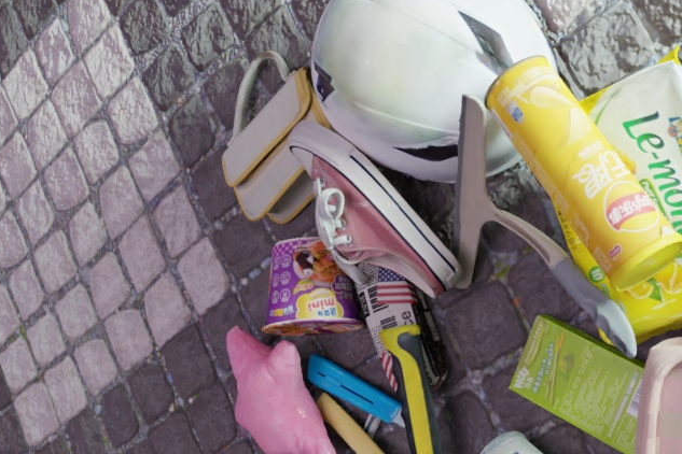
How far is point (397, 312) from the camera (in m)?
1.044
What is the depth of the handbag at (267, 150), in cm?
114.9
